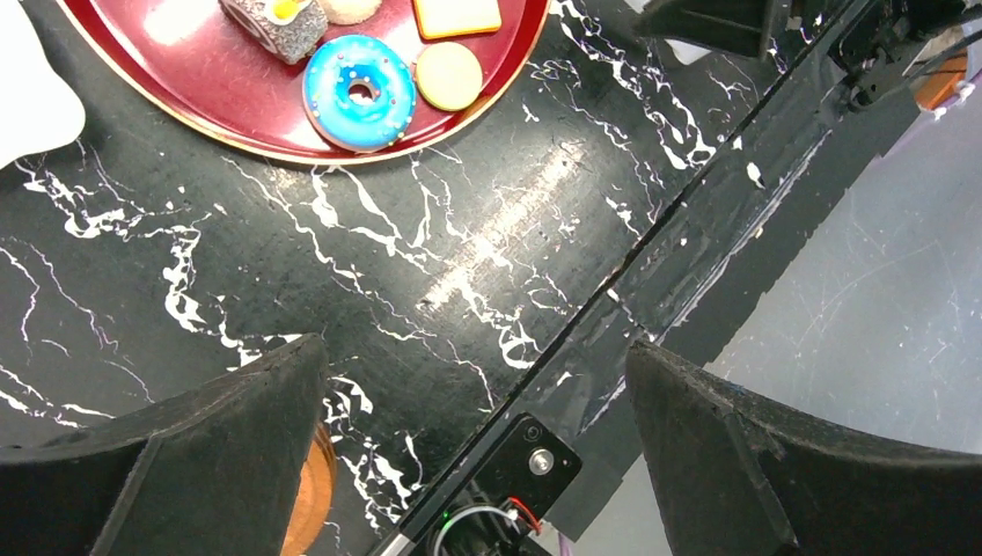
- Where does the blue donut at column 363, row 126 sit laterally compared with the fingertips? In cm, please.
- Left 6.8 cm.
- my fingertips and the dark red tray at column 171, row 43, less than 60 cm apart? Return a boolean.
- True
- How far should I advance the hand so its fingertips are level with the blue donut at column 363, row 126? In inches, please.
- 7.1 in.
